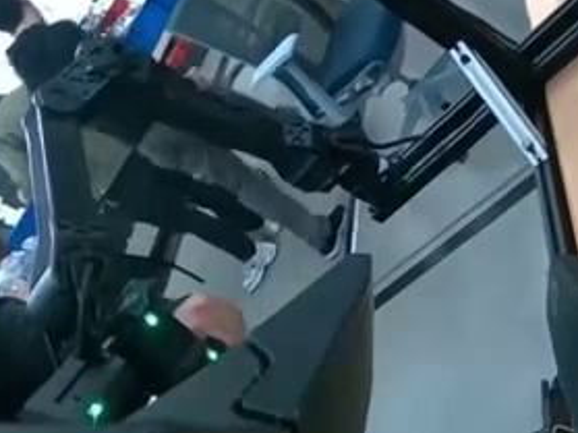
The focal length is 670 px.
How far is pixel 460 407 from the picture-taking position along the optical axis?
1.866 meters

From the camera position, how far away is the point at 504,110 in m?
0.654

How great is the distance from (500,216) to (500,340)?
446 millimetres

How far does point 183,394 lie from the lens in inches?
2.59

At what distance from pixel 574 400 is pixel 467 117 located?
0.744m

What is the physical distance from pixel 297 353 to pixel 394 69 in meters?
2.660

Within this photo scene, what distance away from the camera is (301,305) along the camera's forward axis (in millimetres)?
86

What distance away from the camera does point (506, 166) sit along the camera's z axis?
2.193m

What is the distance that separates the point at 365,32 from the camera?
2.460 meters

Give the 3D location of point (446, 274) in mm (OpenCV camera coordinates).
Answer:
(533, 195, 2230)

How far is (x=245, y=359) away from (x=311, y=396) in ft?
0.033

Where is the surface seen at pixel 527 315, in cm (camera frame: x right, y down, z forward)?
(64.9, 27.3, 177.5)

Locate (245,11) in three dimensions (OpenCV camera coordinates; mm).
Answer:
(-164, -815, 2688)

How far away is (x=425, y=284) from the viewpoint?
91.60 inches

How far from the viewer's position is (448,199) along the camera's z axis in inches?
96.12

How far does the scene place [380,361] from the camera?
2.373m

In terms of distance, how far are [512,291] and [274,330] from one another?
1926mm
